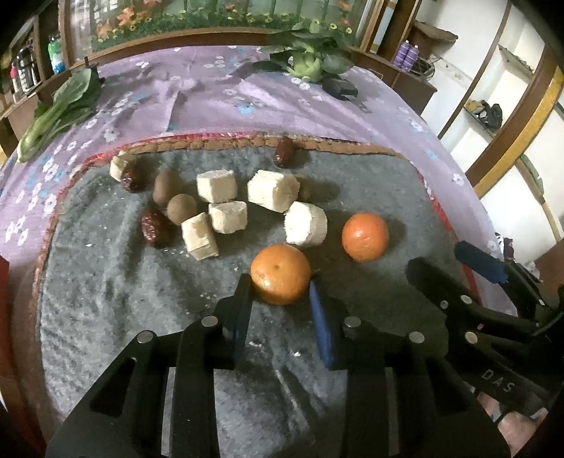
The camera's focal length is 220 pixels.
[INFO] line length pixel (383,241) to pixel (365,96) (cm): 36.3
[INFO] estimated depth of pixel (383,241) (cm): 13.3
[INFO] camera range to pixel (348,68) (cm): 27.3
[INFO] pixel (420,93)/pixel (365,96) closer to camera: pixel (365,96)
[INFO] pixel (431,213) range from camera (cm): 19.5
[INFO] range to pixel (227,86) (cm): 26.8
